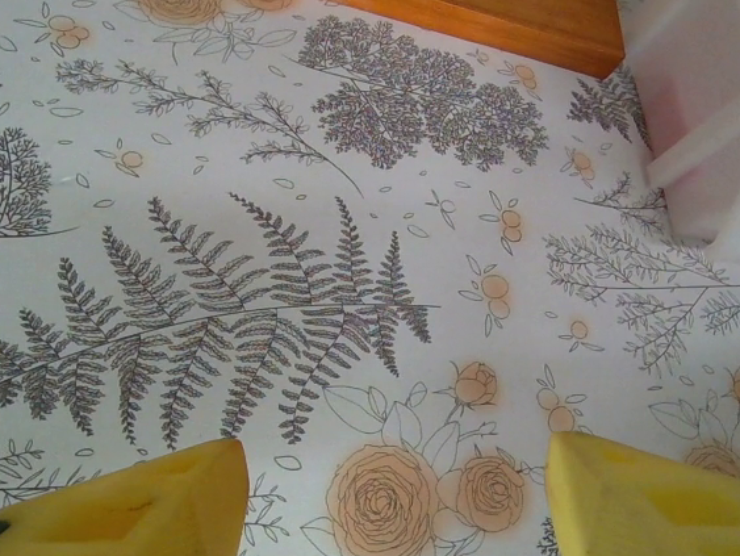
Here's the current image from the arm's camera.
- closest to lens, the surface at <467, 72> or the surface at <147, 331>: The surface at <147, 331>
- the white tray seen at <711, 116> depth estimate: 23.4 cm
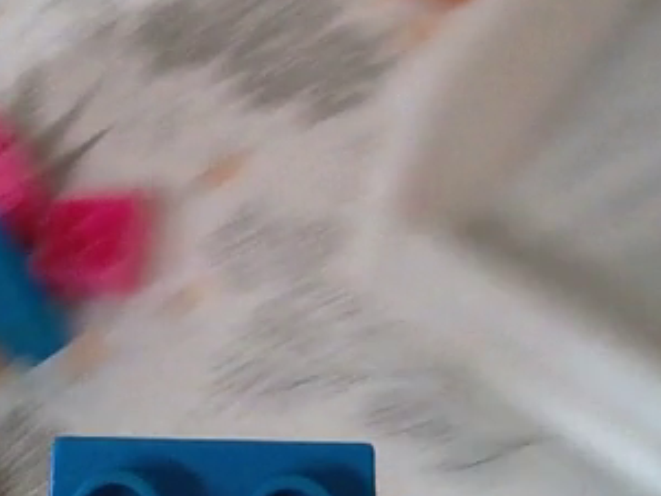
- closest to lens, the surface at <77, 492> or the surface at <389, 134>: The surface at <77, 492>
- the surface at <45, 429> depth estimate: 28.2 cm
